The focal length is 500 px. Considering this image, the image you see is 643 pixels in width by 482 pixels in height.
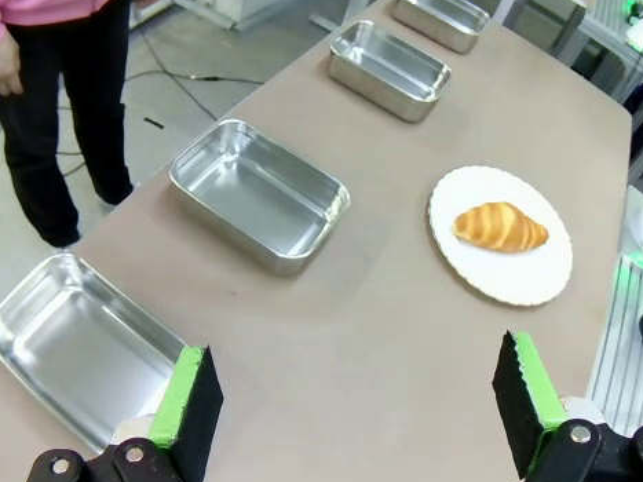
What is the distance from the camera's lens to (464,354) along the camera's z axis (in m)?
0.548

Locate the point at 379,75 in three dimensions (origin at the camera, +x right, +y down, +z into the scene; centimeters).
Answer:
(9.5, -27.0, 78.1)

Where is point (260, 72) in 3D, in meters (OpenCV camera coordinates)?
(-0.261, -0.724, 2.056)

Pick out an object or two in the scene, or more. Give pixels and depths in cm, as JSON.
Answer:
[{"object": "bread", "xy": [499, 226], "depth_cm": 61.2}]

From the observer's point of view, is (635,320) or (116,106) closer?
(635,320)

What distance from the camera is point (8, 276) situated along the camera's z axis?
52.46 inches

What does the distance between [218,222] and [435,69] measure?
47.2 centimetres

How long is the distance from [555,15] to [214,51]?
2.425 m

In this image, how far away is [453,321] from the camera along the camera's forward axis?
1.865 feet

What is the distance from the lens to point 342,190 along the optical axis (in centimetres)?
56.6

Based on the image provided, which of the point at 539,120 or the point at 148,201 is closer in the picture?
the point at 148,201

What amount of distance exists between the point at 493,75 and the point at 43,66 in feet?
2.853

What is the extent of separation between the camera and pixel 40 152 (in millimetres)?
1001

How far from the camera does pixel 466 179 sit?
68.5 cm

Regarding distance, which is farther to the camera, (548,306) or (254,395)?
(548,306)

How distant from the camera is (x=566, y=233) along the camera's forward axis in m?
0.674

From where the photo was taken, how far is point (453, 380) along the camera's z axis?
20.79 inches

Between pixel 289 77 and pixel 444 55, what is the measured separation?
32.8 cm
